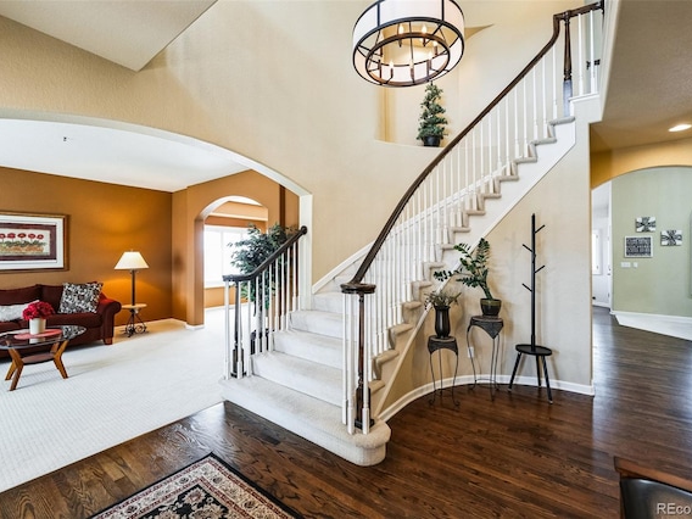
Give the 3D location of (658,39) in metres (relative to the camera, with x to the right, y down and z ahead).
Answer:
(2.00, -1.41, 2.11)

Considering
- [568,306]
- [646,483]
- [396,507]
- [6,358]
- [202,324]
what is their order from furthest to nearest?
[202,324] > [6,358] > [568,306] > [396,507] > [646,483]

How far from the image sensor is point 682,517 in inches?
41.2

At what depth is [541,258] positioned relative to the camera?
3.58 metres

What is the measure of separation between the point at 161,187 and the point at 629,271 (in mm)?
10199

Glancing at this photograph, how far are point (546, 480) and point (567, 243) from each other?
2.35 meters

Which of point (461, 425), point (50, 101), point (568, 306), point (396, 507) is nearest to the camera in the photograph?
point (396, 507)

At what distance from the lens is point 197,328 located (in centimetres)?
657

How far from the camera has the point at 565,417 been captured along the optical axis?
286cm

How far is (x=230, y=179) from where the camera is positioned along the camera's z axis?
5.86m

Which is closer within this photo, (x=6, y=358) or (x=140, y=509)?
(x=140, y=509)

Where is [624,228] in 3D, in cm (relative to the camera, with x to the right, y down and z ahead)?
(619, -69, 732)

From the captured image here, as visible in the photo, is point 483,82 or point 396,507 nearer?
point 396,507

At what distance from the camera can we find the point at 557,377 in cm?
349

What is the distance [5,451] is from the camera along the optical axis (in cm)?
245

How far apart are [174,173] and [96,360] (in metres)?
3.17

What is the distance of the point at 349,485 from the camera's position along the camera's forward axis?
81.1 inches

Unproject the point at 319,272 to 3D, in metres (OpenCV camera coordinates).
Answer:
(-0.33, 0.16, 4.07)

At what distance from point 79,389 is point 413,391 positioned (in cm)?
361

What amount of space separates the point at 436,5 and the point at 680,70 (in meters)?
1.96

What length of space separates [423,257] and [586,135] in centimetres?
205

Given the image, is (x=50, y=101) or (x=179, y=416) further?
(x=179, y=416)

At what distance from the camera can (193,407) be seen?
315 centimetres
